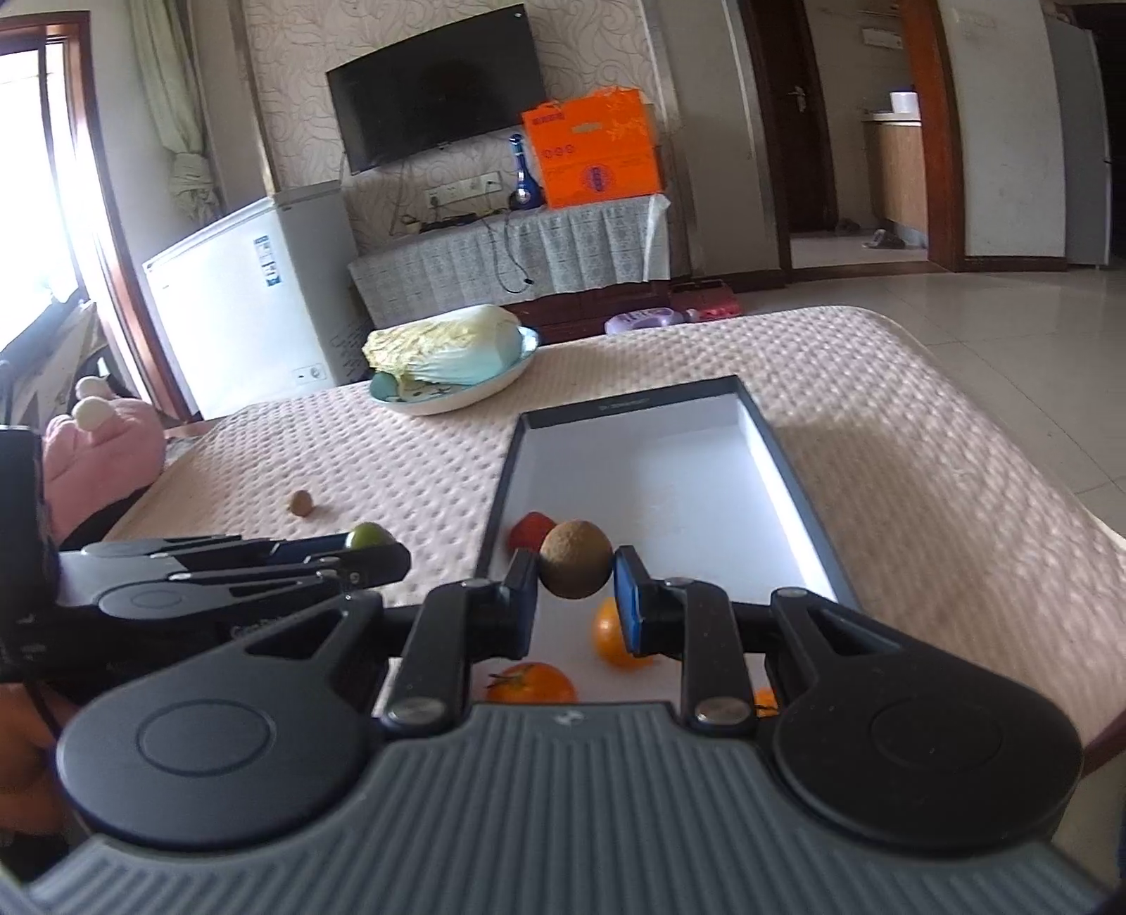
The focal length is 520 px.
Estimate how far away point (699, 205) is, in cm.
197.4
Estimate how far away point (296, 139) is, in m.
1.939
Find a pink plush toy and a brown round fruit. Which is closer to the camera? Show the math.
Pink plush toy: pixel (123, 430), depth ≈ 48.8 cm
Brown round fruit: pixel (576, 554), depth ≈ 13.7 cm
Comparison: 13.7 < 48.8
Answer: brown round fruit
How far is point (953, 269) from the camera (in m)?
1.964
